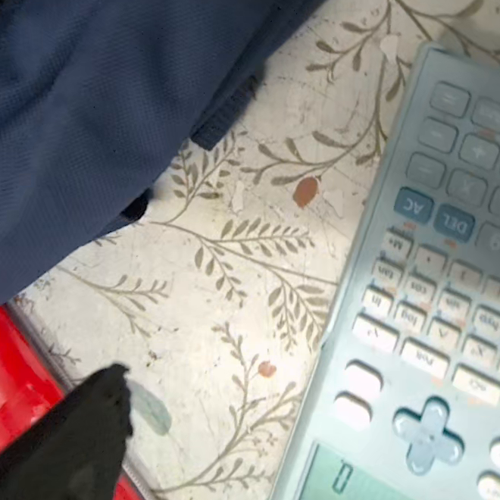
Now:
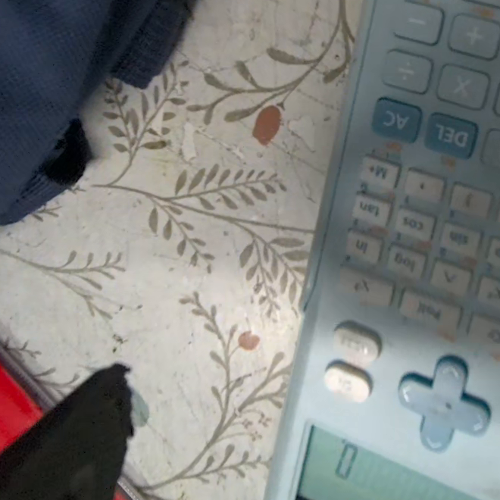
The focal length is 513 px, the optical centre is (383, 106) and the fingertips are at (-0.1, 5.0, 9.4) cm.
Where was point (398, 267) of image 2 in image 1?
[403, 321]
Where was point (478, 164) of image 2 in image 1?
[473, 247]
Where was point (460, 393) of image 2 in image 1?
[442, 428]
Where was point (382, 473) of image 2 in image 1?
[371, 491]
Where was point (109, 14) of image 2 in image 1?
[209, 101]
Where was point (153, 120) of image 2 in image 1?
[210, 175]
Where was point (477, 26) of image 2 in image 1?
[482, 145]
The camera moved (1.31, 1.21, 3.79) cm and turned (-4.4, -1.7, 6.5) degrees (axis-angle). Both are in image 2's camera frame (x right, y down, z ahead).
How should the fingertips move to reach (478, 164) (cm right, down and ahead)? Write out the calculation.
Match in image 1: (473, 247)
Lens distortion: small, but non-square pixels can throw off triangulation
Depth by eye ≈ 11.8 cm
Right of the camera = (x − centre x) × depth ÷ focal length = (478 − 383) × 11.8 ÷ 513 = 2.2 cm
Down from the camera = (y − centre y) × depth ÷ focal length = (164 − 106) × 11.8 ÷ 513 = 1.3 cm
Offset = (right, down, depth) − fingertips = (2.2, 1.3, 11.8) − (-0.1, 5.0, 9.4) = (2.3, -3.7, 2.4) cm
Is that point where the fingertips would close? no
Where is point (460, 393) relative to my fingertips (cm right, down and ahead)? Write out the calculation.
Match in image 1: (442, 428)
Lens distortion: small, but non-square pixels can throw off triangulation
Depth by eye ≈ 12.1 cm
Right of the camera ≈ 1.8 cm
Down from the camera ≈ 6.4 cm
Offset = (right, down, depth) − fingertips = (1.8, 6.4, 12.1) − (-0.1, 5.0, 9.4) = (1.9, 1.4, 2.7) cm
Is that point where the fingertips would close? no
